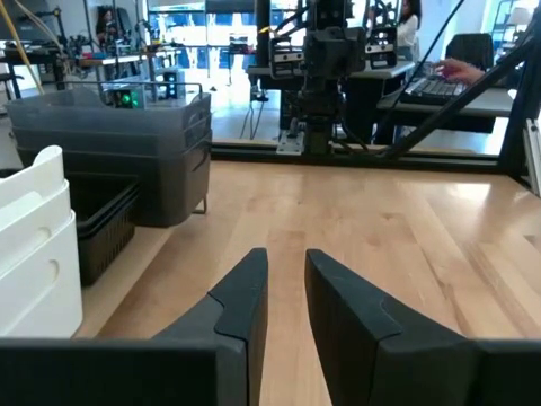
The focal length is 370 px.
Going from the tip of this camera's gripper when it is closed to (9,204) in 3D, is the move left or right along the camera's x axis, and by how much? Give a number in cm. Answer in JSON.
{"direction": "left", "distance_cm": 13.5}

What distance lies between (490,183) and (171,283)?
1.912 feet

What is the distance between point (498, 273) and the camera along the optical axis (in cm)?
40.5

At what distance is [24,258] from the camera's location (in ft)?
0.604

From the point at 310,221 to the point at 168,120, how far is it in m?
0.246

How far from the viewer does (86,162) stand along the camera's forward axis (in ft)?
1.225

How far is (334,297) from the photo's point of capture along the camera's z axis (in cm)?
7.9

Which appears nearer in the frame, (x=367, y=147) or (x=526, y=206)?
(x=526, y=206)

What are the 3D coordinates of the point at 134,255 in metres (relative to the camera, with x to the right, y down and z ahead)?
(-0.131, 0.051, 0.346)

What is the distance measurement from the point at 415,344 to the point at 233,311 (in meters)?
0.031

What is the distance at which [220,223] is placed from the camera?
0.501m

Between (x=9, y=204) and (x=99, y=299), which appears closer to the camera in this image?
(x=9, y=204)

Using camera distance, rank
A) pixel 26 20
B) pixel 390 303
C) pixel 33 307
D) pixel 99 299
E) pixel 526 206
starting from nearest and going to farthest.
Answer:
pixel 390 303 < pixel 33 307 < pixel 99 299 < pixel 526 206 < pixel 26 20

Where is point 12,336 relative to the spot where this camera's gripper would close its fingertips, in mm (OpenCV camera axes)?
(-138, 49, 70)

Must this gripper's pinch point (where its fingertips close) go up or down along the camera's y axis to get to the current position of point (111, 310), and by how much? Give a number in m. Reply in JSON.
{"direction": "down", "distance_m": 0.065}

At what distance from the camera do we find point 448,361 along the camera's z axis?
1.61 inches

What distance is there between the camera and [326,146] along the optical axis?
2.419 feet

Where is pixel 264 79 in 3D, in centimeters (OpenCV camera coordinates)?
(-2.1, -39.3, 116.5)

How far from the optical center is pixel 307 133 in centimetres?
73.9

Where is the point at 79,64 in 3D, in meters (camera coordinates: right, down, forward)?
(-2.172, -1.569, 4.032)

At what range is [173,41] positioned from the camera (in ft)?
13.436

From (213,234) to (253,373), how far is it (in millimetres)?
415

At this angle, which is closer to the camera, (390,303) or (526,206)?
(390,303)

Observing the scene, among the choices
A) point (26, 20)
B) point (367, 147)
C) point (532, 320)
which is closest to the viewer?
point (532, 320)

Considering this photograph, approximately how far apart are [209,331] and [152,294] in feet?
1.064

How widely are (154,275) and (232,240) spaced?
110mm

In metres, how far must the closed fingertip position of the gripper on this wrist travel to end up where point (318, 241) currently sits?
0.358
